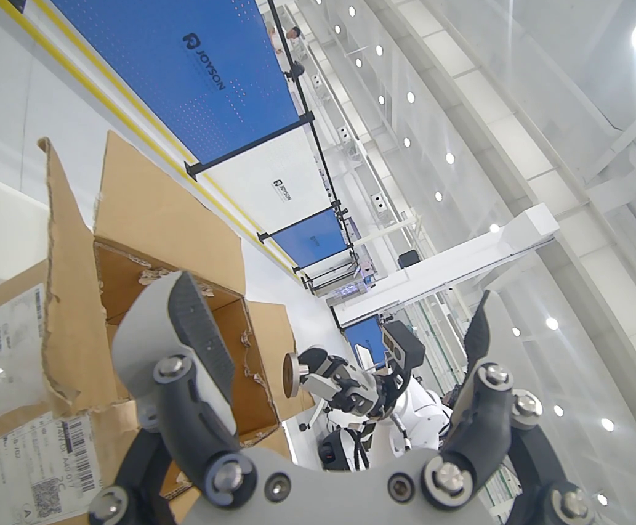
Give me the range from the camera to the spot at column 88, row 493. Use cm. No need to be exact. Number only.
20
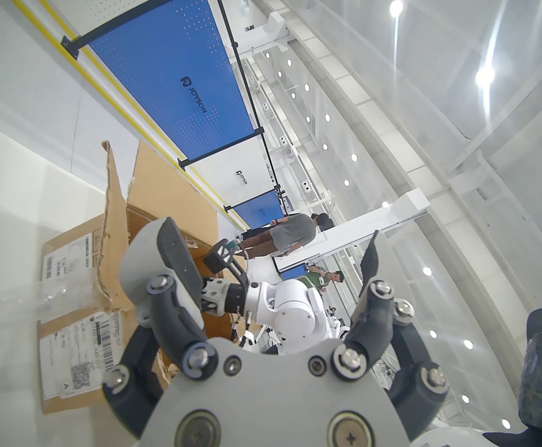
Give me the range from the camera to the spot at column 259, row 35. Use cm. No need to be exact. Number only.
719
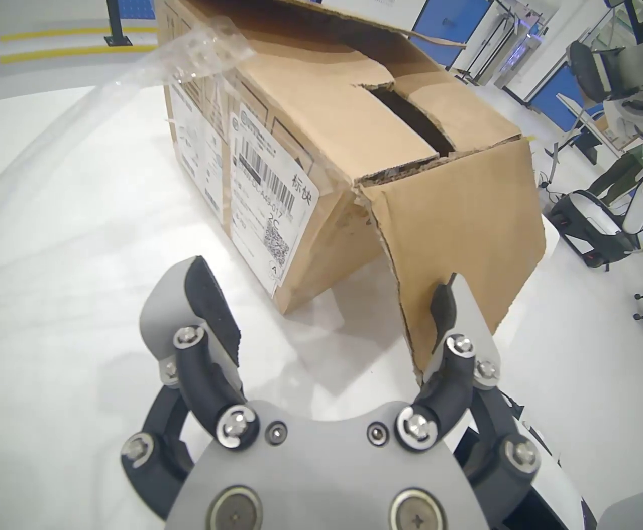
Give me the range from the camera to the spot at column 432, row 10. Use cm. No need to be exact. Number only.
239
